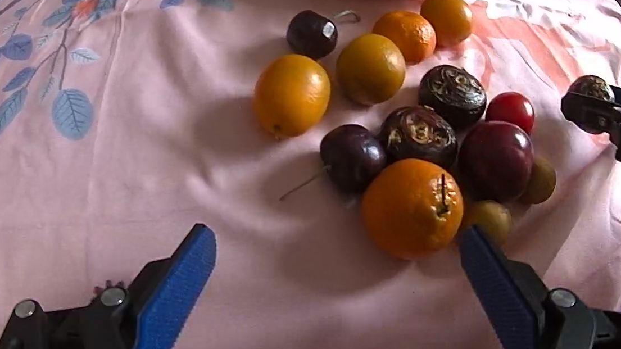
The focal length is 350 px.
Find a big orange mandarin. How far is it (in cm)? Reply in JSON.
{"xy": [413, 208], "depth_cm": 12.4}
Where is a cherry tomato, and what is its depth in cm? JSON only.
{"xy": [510, 107], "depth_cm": 17.4}
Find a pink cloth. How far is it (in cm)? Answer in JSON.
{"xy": [76, 119], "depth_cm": 15.6}
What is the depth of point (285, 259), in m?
0.14
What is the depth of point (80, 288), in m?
0.11
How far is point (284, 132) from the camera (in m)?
0.16
